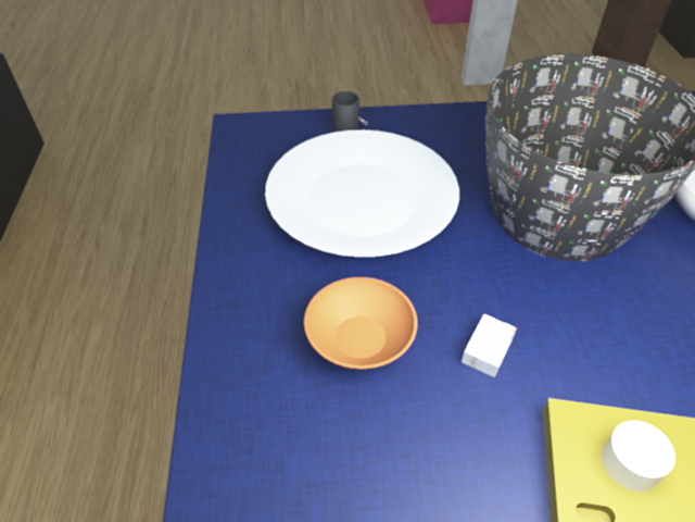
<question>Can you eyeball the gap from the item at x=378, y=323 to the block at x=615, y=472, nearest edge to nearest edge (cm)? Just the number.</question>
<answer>13.5</answer>
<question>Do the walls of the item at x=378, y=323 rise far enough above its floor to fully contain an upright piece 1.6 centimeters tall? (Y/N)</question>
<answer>Y</answer>
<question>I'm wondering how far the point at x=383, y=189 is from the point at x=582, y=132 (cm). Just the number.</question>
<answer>27.0</answer>
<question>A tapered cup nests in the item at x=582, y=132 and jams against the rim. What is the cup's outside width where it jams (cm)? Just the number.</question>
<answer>22.9</answer>
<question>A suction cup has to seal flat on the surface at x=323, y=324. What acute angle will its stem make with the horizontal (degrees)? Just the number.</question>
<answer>49</answer>
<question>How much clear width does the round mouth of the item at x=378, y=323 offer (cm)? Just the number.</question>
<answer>10.8</answer>
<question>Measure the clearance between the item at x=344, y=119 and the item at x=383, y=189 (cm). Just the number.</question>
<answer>1.4</answer>
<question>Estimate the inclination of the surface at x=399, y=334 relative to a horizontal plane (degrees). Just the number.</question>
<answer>41</answer>
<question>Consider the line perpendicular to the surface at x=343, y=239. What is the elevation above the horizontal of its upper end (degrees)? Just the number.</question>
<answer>70</answer>
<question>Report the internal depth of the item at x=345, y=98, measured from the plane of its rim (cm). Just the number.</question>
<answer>4.8</answer>
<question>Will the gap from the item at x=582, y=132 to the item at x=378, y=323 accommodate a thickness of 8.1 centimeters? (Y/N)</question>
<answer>Y</answer>
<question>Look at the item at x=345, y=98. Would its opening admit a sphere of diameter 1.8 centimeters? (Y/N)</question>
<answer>Y</answer>
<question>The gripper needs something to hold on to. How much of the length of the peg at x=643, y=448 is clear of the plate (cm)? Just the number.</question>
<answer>2.9</answer>
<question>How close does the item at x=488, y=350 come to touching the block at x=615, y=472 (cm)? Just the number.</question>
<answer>5.4</answer>
